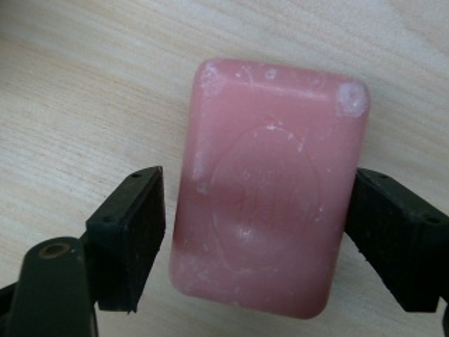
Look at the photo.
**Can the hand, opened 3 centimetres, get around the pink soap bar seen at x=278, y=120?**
No

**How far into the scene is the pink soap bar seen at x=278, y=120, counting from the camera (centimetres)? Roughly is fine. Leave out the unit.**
8

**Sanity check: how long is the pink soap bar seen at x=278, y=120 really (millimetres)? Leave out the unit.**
64

